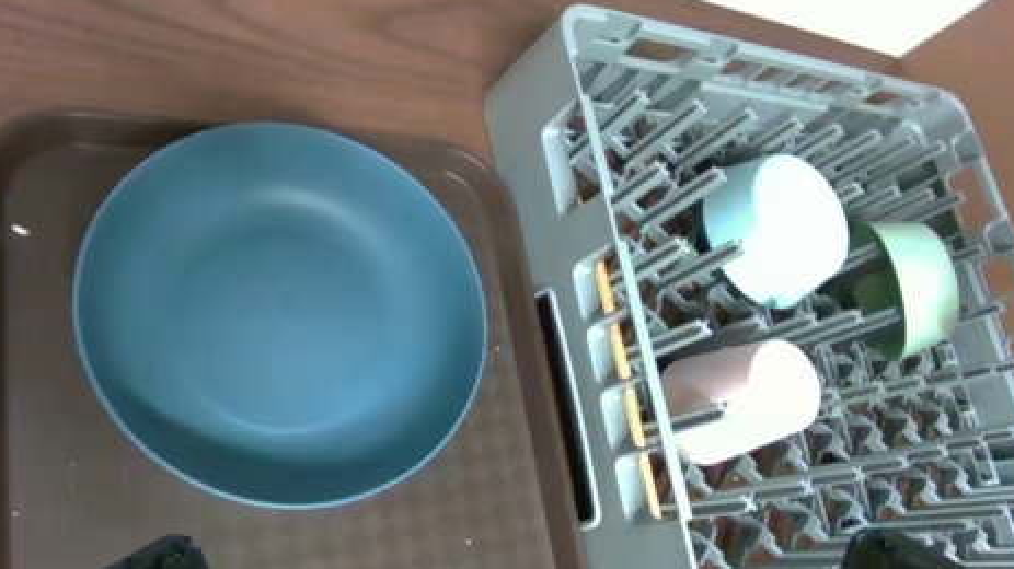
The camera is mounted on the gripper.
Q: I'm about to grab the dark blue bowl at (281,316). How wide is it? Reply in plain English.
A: Around 20.0 cm, I'd say.
